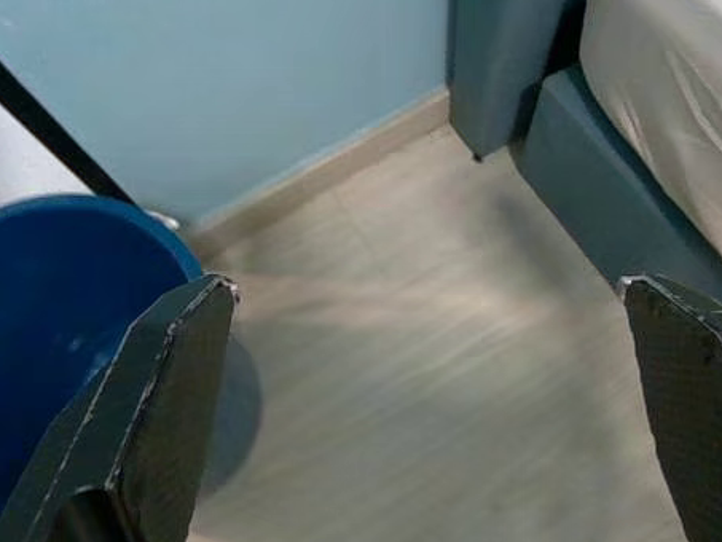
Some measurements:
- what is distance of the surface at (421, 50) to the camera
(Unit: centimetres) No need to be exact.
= 77
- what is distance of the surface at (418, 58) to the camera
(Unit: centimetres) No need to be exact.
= 78
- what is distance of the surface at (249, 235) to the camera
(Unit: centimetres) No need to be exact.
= 90
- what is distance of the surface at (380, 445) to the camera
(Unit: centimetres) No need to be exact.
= 82
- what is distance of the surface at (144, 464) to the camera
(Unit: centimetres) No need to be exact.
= 7
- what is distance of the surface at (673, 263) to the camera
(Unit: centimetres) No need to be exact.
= 64
